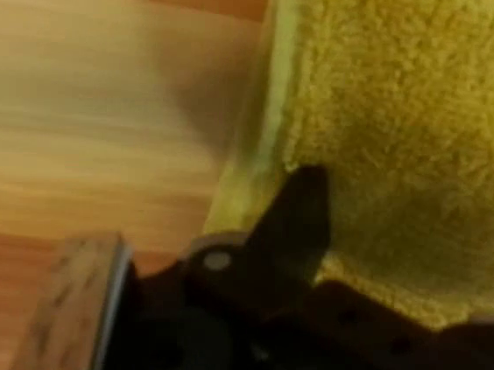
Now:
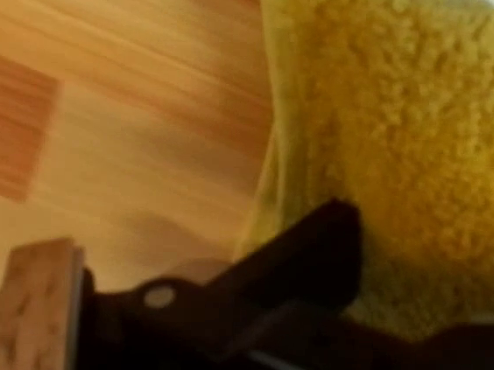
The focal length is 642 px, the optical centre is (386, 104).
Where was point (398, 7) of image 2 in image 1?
moved
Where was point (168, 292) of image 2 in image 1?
on the gripper
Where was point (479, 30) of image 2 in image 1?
moved
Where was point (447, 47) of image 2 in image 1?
moved
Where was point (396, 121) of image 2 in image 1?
moved
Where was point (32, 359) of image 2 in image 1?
on the gripper
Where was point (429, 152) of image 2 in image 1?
moved
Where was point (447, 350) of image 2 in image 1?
on the gripper
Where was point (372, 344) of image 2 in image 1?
on the gripper
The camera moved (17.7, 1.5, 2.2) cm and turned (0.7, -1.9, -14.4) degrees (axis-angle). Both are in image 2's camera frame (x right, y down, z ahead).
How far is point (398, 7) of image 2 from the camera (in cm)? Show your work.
Match in image 1: it moved, so can't triangulate
Estimated depth ≈ 11.5 cm
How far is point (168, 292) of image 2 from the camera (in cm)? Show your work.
Match in image 1: it moves with the camera, so can't triangulate
Estimated depth ≈ 9.4 cm
